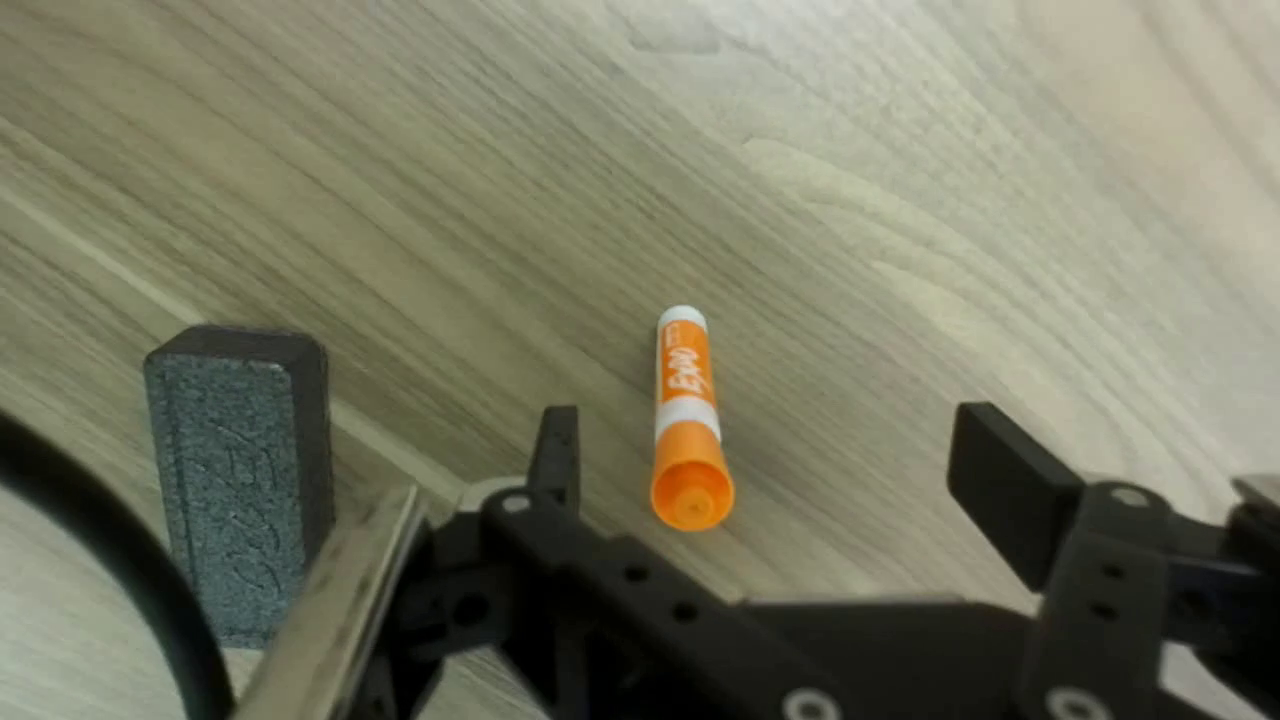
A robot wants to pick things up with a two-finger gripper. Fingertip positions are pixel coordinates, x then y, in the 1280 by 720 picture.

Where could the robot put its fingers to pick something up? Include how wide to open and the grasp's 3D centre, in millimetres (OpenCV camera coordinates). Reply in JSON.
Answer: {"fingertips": [[609, 442], [764, 429]], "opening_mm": 40, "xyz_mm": [11, 19, 188]}

